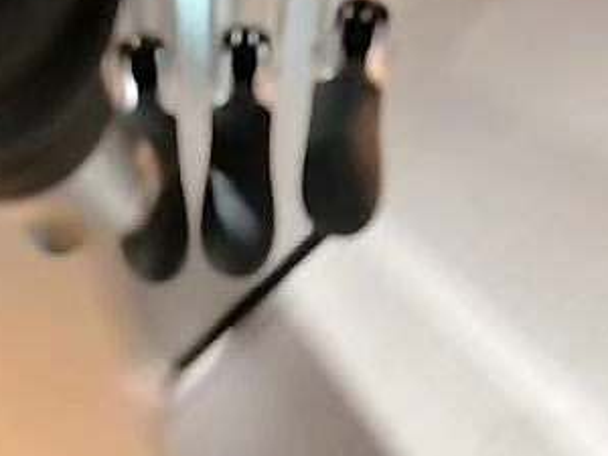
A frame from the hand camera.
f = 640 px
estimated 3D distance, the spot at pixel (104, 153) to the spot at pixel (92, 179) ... 0.7 cm
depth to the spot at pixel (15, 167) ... 11.3 cm
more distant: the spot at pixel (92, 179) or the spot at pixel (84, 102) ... The spot at pixel (92, 179)
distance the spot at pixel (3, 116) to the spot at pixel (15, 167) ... 1.5 cm
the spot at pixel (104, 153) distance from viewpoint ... 14.3 cm
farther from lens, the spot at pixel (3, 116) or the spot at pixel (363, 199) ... The spot at pixel (363, 199)
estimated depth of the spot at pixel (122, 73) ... 16.4 cm
